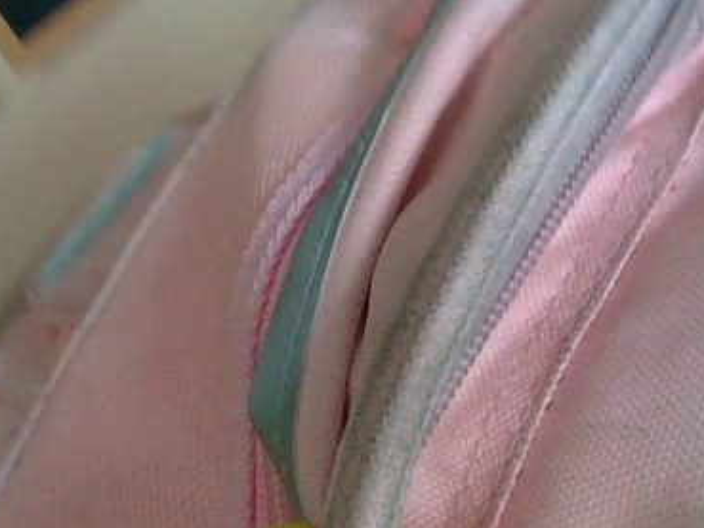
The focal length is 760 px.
Q: How far away from the viewer does the spot at <498, 414> sit?
A: 4.8 inches
Q: Which of these is closer to the viewer: the spot at <561, 466> or the spot at <203, 25>?
A: The spot at <561, 466>
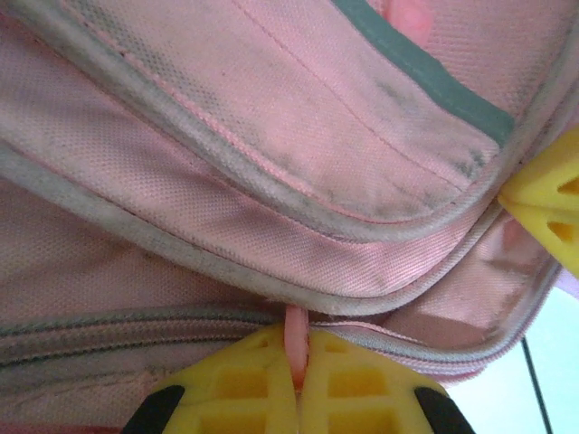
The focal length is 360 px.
Q: How far away from the viewer does the spot at <121, 277> sit?
A: 2.9 inches
Q: Which of these is closer to the viewer: the spot at <160, 207> or the spot at <513, 306>?
A: The spot at <160, 207>
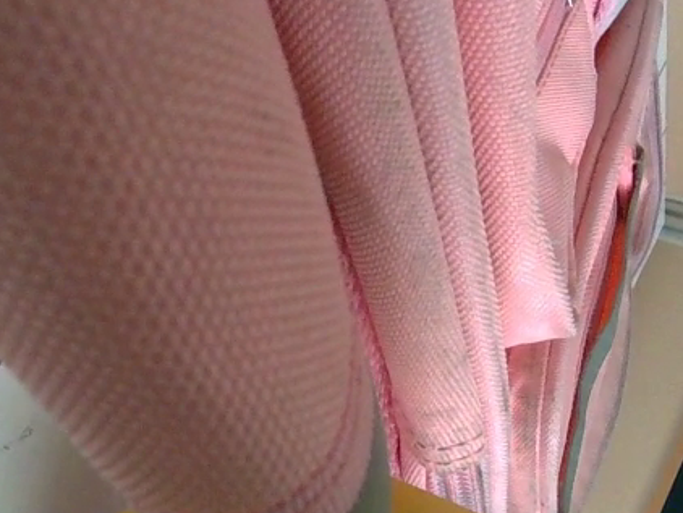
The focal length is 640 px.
Q: How far away from the viewer does the spot at <661, 353> sit?
A: 31.1 inches
Q: Which of these is closer to the viewer: the spot at <619, 465> or the spot at <15, 483>?
A: The spot at <15, 483>
